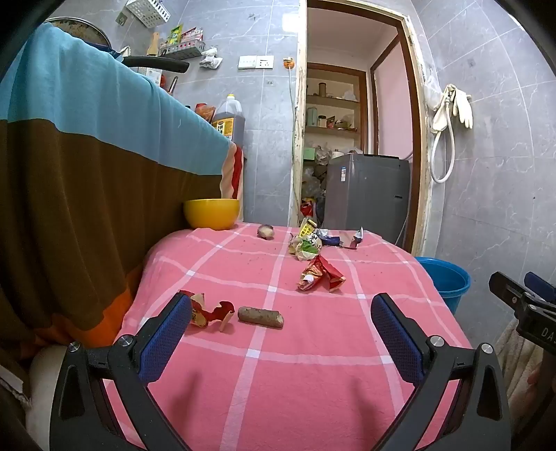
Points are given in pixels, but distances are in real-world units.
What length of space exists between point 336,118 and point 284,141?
5.165 feet

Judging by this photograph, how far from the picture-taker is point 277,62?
790 mm

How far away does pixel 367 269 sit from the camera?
288 millimetres

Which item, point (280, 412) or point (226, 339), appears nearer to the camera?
point (280, 412)

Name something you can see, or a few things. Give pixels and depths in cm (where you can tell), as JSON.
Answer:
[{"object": "pink checked tablecloth", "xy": [313, 382], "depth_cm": 11.8}, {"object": "crumpled red wrapper", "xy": [321, 274], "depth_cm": 24.8}, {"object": "torn red wrapper", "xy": [208, 315], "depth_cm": 16.6}, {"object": "brown stick-shaped scrap", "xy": [261, 316], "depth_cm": 17.9}, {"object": "cloth-draped counter", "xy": [87, 156]}, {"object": "yellow bowl", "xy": [212, 213], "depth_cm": 43.5}]

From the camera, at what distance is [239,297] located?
0.725 ft

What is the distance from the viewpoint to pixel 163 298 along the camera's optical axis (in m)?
0.190

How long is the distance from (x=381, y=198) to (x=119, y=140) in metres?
1.435

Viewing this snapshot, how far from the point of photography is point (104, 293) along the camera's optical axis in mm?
159

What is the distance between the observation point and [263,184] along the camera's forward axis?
0.929 metres

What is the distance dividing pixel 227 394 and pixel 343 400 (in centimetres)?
7.5

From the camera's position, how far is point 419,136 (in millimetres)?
910

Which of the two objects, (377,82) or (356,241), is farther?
(377,82)

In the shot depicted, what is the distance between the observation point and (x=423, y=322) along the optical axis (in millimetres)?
181

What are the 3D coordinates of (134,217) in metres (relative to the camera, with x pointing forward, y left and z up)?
(0.247, 0.201, 0.024)

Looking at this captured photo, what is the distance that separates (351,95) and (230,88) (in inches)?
68.72

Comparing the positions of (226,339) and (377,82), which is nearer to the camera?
(226,339)

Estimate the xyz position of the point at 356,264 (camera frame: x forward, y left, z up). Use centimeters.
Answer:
(30.7, -11.8, -4.6)
